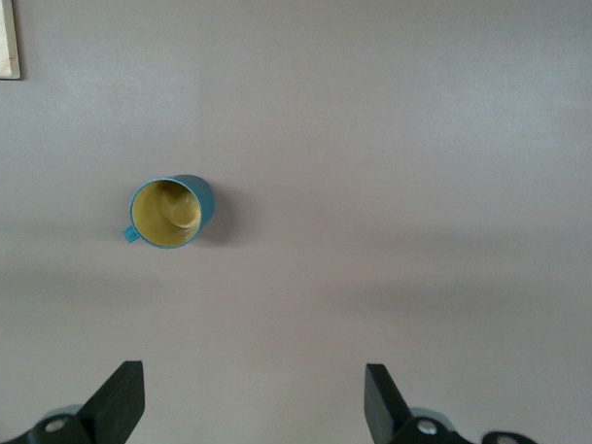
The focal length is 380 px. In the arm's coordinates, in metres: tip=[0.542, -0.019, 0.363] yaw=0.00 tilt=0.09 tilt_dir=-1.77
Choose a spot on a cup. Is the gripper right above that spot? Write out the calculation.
Cup: at (171, 208)
Going straight down, the gripper lands at: (277, 224)
Offset right in the picture ≈ -0.144 m
Offset up in the picture ≈ 0.025 m
Picture right, in the arm's axes = (cos(yaw), sin(yaw)) = (cos(0.00), sin(0.00)) = (1.000, 0.000)
Picture up, in the arm's axes = (-sin(yaw), cos(yaw)) = (0.000, 1.000)
Move = offset right × picture right + offset up × picture up = -0.144 × (1.000, 0.000) + 0.025 × (0.000, 1.000) = (-0.144, 0.025) m
New position = tip + move = (0.542, -0.019) + (-0.144, 0.025) = (0.398, 0.006) m
Length of the move = √((-0.144)² + 0.025²) = 0.146 m
Lined up (within 0.02 m)? 0.146 ≥ 0.02, so no
